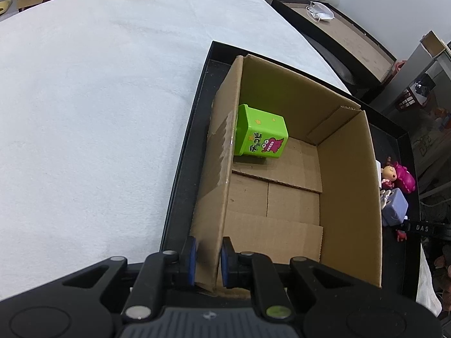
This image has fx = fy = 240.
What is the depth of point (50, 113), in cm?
23.9
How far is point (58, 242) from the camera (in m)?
0.197
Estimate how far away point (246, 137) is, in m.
0.223
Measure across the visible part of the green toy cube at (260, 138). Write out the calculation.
Actual size ~ 4.8 cm
Opposite edges: (259, 157), (264, 111)
Size in pixels = sqrt((264 - 259)**2 + (157 - 111)**2) = 46 px
